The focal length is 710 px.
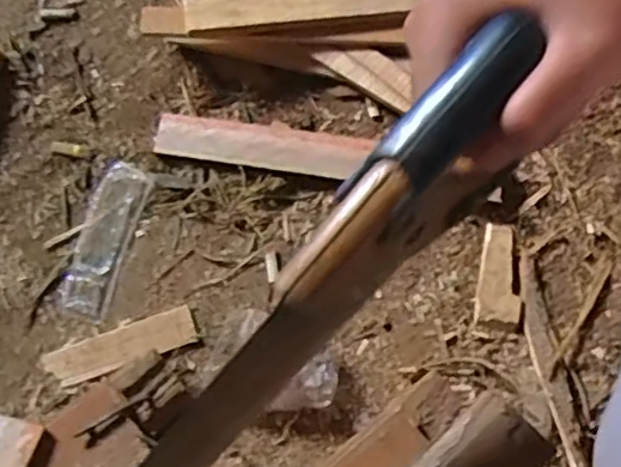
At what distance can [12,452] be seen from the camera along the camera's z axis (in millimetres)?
486

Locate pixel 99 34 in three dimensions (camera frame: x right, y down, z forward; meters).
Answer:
(-0.194, -0.183, 0.650)

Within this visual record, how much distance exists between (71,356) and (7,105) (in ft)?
0.770

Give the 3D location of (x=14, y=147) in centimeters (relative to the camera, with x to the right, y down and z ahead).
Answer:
(-26.2, -7.6, 63.0)

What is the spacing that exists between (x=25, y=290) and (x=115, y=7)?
0.890 ft

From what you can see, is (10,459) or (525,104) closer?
(525,104)

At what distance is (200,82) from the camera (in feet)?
2.109

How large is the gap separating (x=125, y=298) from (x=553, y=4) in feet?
1.409

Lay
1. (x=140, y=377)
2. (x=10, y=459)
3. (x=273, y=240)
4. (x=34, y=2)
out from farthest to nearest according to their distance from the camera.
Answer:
(x=34, y=2) → (x=273, y=240) → (x=140, y=377) → (x=10, y=459)

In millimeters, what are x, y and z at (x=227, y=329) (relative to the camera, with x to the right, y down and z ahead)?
(-66, 77, 571)

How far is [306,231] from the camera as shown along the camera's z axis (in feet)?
1.965

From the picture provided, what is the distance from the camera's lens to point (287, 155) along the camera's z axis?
60.3 centimetres

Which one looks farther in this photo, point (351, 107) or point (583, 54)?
point (351, 107)

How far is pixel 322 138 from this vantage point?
1.981ft

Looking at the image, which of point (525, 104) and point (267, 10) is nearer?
point (525, 104)

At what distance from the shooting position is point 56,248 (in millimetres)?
607

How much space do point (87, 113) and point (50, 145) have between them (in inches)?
1.70

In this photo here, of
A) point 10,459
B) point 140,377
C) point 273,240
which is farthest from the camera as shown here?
point 273,240

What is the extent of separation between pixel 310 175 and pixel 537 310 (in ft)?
0.707

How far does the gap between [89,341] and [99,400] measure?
78 mm

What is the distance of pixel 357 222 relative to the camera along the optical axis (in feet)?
0.912

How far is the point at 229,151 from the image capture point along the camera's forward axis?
605mm

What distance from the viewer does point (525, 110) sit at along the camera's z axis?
27.0 cm
